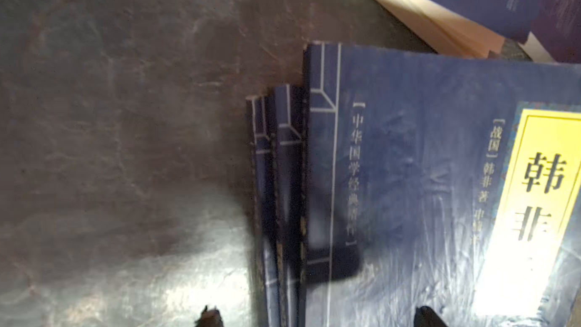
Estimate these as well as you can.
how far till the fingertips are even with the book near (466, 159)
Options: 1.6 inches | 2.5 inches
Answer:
1.6 inches
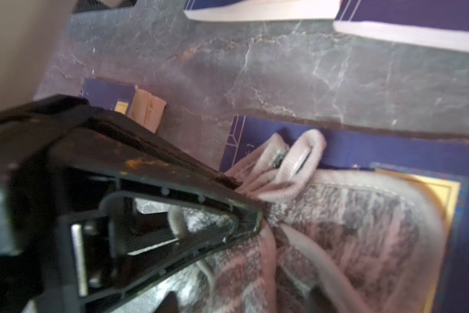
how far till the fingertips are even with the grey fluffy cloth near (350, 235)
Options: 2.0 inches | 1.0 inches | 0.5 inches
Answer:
1.0 inches
